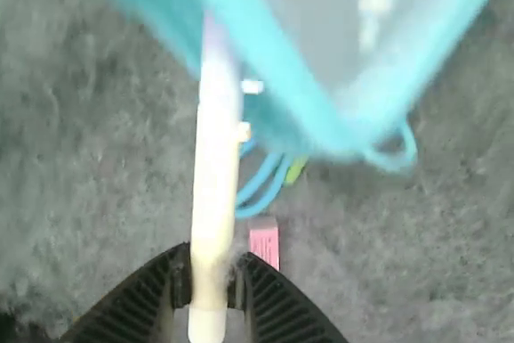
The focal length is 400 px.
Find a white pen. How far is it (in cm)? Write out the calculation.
Location: (216, 159)
Opposite edges: (194, 181), (236, 184)
Apparent size = sqrt((236 - 194)^2 + (184 - 181)^2) = 42 px
Real size ≈ 1.2 cm
Distance from the camera = focal length * real size / apparent size = 400 * 1.2 / 42 = 11.4 cm
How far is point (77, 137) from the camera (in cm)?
21.0
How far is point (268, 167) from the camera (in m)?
0.214
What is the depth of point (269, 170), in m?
0.215
